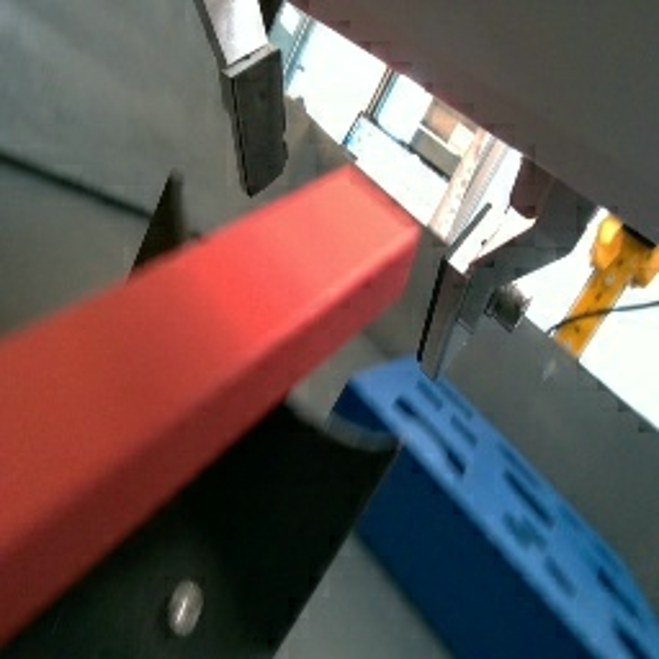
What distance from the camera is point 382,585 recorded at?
0.669 ft

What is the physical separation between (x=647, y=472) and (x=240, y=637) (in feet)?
1.63

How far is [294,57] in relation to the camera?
2982mm

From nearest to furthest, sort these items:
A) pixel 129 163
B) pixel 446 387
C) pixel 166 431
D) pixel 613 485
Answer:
pixel 166 431 < pixel 129 163 < pixel 446 387 < pixel 613 485

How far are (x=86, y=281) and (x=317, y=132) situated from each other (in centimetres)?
49.6

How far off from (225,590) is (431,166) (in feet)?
8.20

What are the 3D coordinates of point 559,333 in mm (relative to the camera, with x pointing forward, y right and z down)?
(535, 319, 4)

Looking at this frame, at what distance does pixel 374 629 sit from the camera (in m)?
0.18

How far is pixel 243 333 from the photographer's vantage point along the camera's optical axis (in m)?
0.11

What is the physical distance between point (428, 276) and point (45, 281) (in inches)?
17.94

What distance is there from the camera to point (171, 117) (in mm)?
375

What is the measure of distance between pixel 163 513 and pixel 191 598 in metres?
0.03

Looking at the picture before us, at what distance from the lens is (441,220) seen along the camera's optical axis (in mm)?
606

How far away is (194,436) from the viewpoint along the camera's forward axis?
0.10m

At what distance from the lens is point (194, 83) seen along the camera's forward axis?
16.11 inches

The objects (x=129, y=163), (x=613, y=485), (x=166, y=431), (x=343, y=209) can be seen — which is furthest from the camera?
(x=613, y=485)

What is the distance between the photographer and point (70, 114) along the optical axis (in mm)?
288

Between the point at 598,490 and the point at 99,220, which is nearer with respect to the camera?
the point at 99,220

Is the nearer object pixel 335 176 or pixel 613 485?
pixel 335 176

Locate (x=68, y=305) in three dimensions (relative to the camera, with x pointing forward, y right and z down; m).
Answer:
(0.198, -0.126, -0.009)

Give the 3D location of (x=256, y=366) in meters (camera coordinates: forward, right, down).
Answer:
(0.107, -0.018, 0.008)

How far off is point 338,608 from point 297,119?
54.1 centimetres

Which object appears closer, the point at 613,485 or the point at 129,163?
the point at 129,163
